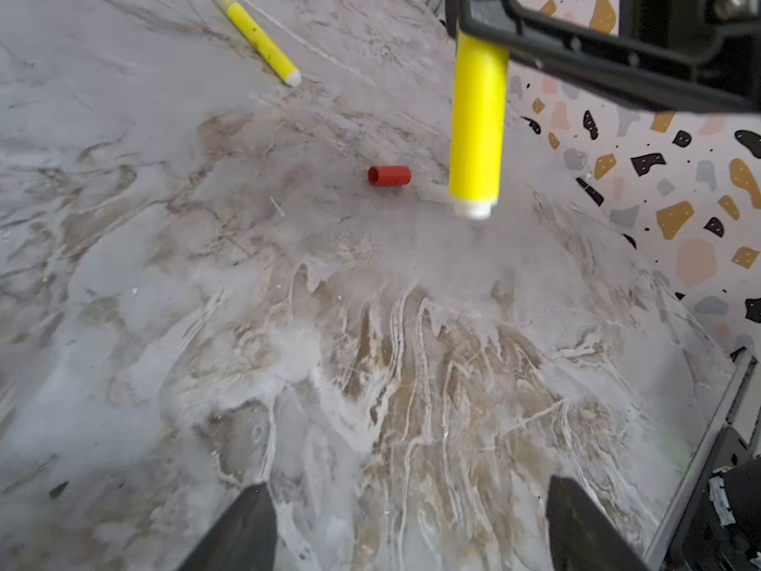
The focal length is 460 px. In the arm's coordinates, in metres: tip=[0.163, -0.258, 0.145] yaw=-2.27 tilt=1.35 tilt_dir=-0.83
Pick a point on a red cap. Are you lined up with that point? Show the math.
Red cap: pixel (390, 176)
Where the gripper would land if lowered straight down: below the image
Gap right in the image ≈ 0.049 m
Gap up in the image ≈ 0.302 m
Image right, in the arm's axes = (cos(yaw), sin(yaw)) = (cos(-2.27), sin(-2.27)) = (-0.644, -0.765)
Image up, in the arm's axes = (-sin(yaw), cos(yaw)) = (0.765, -0.644)
Move = gap right × image right + gap up × image up = 0.049 × (-0.644, -0.765) + 0.302 × (0.765, -0.644) = (0.199, -0.232) m
Target = tip + move = (0.163, -0.258) + (0.199, -0.232) = (0.362, -0.490) m
Length of the move = √(0.199² + (-0.232)²) = 0.306 m
Lined up (within 0.02 m)? 0.306 ≥ 0.02, so no
